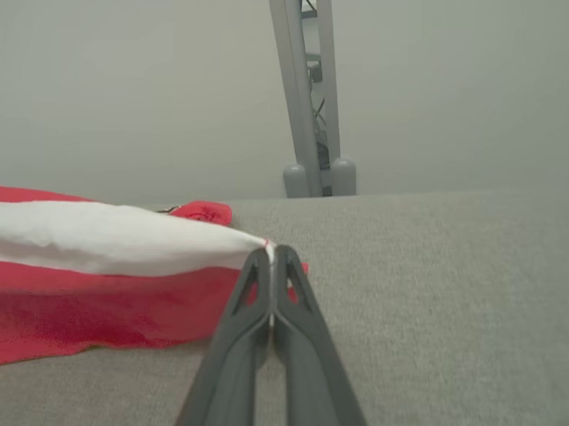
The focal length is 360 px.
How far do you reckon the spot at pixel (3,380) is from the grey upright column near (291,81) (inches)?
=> approximately 18.1 inches
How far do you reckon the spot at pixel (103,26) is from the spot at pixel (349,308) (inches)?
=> approximately 20.6 inches
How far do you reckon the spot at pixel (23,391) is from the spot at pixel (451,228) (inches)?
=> approximately 11.0 inches
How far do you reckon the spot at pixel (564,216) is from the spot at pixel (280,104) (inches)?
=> approximately 15.3 inches
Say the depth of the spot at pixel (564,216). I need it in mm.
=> approximately 238 millimeters
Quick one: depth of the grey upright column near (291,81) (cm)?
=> approximately 51.5 centimeters
